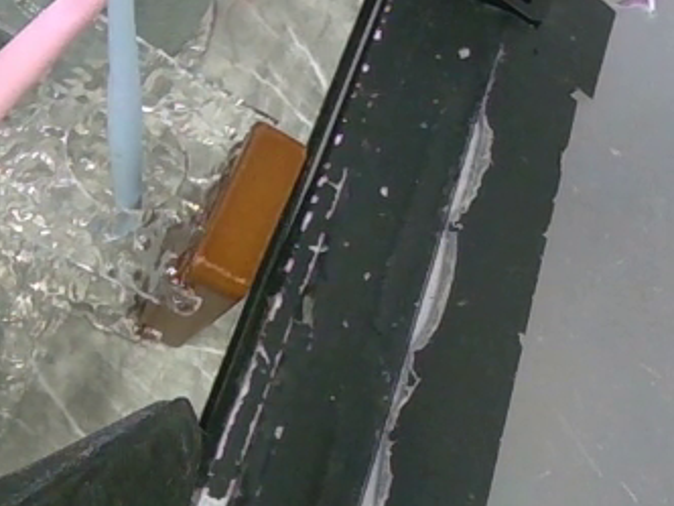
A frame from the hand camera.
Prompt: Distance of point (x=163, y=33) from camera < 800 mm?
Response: yes

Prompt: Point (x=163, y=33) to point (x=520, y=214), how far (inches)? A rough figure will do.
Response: Looks like 7 in.

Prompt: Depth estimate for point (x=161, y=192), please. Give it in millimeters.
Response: Roughly 339 mm from the viewpoint.

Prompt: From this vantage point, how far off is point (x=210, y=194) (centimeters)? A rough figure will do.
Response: I'd estimate 29 cm.

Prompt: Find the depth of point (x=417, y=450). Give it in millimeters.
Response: Close to 360 mm.

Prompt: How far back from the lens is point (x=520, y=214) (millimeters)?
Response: The depth is 420 mm.

